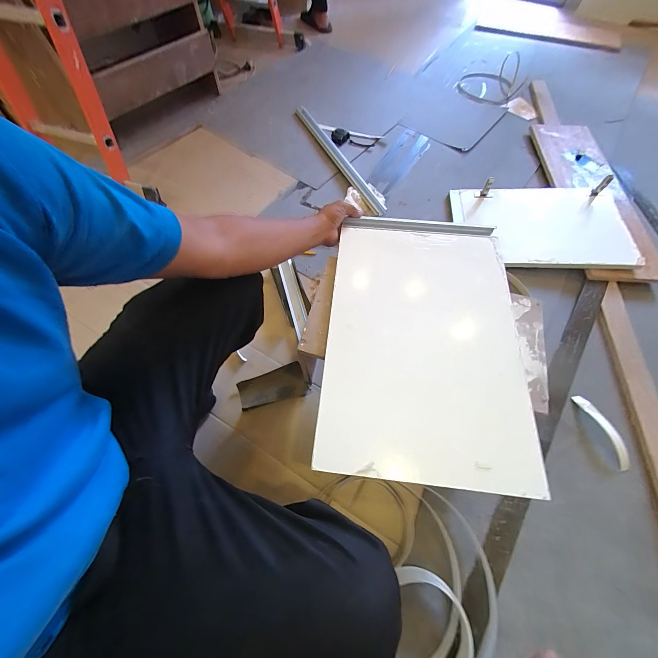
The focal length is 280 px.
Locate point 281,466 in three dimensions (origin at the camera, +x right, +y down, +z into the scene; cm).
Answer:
(-11.2, 32.4, 65.7)

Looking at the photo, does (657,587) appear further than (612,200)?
No

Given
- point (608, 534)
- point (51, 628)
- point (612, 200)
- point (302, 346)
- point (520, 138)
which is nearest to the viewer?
point (51, 628)

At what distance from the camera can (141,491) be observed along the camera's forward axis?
32.6cm

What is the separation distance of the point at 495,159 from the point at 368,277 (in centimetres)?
91.0

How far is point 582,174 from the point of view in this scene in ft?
3.439

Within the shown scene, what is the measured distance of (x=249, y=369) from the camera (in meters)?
0.764

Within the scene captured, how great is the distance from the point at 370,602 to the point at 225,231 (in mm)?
489

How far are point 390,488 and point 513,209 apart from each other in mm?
993

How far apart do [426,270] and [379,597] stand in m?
0.535

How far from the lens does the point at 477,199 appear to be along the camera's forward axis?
1.014 metres

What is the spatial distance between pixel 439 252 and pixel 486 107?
121.2 cm

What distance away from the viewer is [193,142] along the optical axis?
3.985ft

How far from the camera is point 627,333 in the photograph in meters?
0.800

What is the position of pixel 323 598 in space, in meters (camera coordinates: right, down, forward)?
(-0.006, 0.286, 0.296)

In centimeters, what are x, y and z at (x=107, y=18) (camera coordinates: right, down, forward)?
(-70.3, -98.7, 88.5)

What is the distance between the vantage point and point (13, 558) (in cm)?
18.0

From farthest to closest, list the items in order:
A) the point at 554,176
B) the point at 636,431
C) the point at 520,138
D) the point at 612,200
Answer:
the point at 520,138 → the point at 554,176 → the point at 612,200 → the point at 636,431

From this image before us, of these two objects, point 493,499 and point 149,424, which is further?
point 493,499

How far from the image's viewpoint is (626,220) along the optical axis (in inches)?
36.02

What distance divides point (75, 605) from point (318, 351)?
414 mm

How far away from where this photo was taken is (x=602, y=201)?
3.073ft
